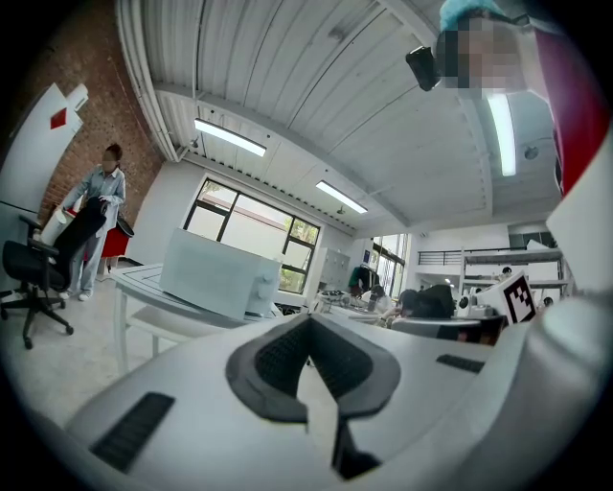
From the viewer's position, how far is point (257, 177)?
3.161 meters

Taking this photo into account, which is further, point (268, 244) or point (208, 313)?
point (268, 244)

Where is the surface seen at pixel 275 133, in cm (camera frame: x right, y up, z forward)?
(-42.7, 148.2, 163.7)

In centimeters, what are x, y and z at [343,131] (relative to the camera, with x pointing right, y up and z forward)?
(47.2, 147.2, 158.3)

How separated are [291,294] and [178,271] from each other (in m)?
3.306

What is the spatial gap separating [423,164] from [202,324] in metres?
2.737

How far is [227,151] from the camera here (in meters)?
2.392

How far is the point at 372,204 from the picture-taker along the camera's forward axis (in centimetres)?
311.6

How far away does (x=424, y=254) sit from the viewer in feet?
18.939

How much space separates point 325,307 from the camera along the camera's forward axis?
1.455 metres

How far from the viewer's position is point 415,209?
8.555 ft

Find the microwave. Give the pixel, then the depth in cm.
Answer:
[215,278], 45.2 cm

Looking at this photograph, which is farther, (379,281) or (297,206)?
(379,281)

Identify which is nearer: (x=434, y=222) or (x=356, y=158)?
(x=356, y=158)

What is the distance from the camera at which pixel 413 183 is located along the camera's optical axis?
6.594 ft

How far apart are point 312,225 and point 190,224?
3.225 metres

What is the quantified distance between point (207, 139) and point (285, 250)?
310.8 cm

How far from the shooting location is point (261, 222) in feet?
11.802
